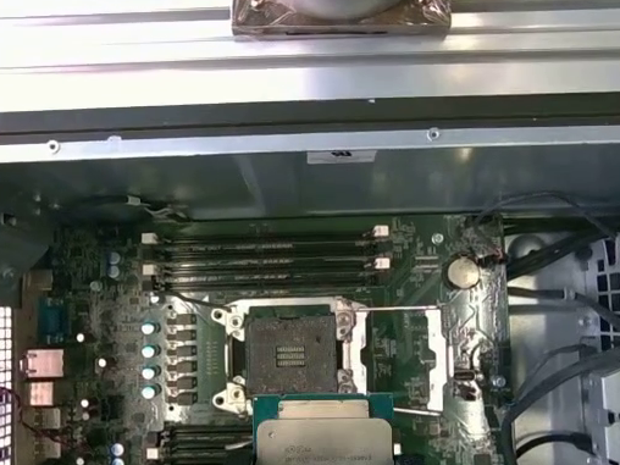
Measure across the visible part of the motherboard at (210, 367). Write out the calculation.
Real size ≈ 30.0 cm
Endpoints: (26, 371), (508, 363)
Size in the image = √((508 − 26)² + (371 − 363)²) = 482 px
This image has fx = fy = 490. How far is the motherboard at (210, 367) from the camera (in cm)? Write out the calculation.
Distance from the camera = focal length × real size ÷ size in the image = 490 × 30.0 ÷ 482 = 30.5 cm
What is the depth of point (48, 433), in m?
0.302
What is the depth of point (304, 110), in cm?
17.4
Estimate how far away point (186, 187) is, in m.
0.256
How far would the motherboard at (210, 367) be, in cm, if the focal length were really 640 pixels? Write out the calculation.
Distance from the camera = focal length × real size ÷ size in the image = 640 × 30.0 ÷ 482 = 39.8 cm
